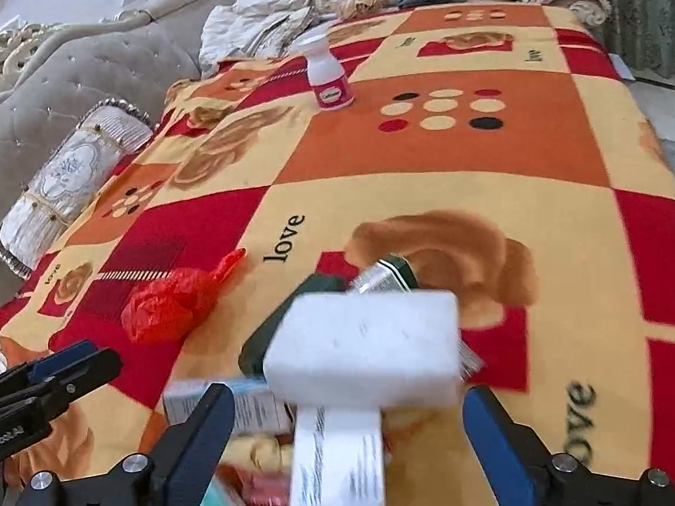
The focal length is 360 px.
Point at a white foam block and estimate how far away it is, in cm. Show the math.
Location: (387, 349)
Edge pixels: (267, 352), (459, 347)
Apparent size = sqrt((459 - 267)**2 + (352 - 347)**2) = 192 px
Physical size ~ 8.8 cm
Distance = focal length * physical size / apparent size = 360 * 8.8 / 192 = 16.5 cm
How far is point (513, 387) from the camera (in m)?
0.182
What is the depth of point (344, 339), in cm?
16.4
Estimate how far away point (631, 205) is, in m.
0.214
